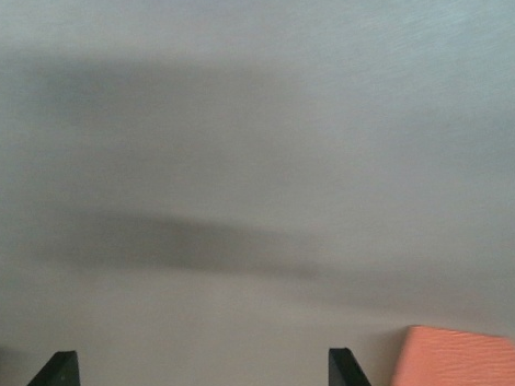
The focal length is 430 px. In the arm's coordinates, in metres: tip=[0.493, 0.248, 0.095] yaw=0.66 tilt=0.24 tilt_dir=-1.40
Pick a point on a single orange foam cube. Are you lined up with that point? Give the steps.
Single orange foam cube: pixel (479, 377)
Where the gripper would land: (231, 247)
Error right in the picture ≈ 0.138 m
Error up in the picture ≈ -0.057 m
Picture right, in the arm's axes = (cos(yaw), sin(yaw)) = (cos(0.66), sin(0.66)) = (0.790, 0.613)
Picture up, in the arm's axes = (-sin(yaw), cos(yaw)) = (-0.613, 0.790)
Move = error right × picture right + error up × picture up = 0.138 × (0.790, 0.613) + (-0.057) × (-0.613, 0.790) = (0.144, 0.040) m
Target = tip + move = (0.493, 0.248) + (0.144, 0.040) = (0.637, 0.288) m
Length of the move = √(0.144² + 0.040²) = 0.149 m
Lined up (within 0.02 m)? 0.149 ≥ 0.02, so no
